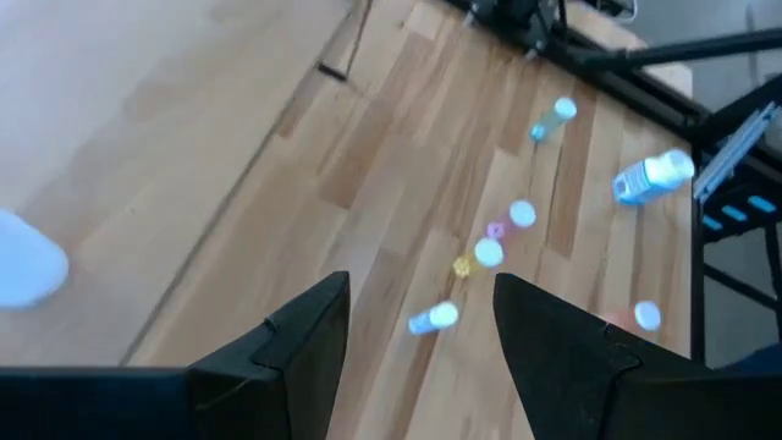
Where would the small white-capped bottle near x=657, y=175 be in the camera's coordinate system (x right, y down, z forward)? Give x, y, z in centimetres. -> (32.4, -5.9, 48.1)
